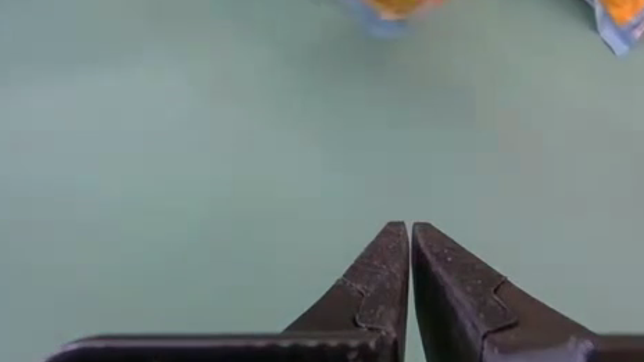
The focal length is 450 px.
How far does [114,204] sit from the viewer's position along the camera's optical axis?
0.757 ft

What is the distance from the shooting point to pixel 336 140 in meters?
0.241

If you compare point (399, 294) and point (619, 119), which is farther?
point (619, 119)

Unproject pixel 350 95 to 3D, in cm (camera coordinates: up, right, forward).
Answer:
(4.8, 1.6, 24.6)

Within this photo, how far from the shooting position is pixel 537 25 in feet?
0.850

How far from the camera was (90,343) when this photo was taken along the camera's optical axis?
0.038 metres

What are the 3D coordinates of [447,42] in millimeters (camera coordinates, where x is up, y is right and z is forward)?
(82, 74, 255)

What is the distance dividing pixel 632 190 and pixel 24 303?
31.8 cm

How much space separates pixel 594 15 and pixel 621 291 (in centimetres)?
16.8

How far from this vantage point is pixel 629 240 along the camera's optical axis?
23.5 centimetres

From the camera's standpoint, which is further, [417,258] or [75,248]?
[75,248]

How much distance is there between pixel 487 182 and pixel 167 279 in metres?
0.171

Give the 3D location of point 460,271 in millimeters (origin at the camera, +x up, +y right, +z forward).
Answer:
(-15, 24, 76)

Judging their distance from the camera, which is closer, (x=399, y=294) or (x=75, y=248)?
(x=399, y=294)

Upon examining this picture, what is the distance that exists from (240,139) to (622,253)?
21.7 cm

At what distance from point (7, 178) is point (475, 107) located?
0.242m

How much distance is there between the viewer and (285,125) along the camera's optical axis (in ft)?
0.794

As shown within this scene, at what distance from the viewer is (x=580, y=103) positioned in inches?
9.85

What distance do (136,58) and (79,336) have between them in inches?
5.46

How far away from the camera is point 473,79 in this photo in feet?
0.823

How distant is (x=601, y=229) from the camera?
0.236 meters
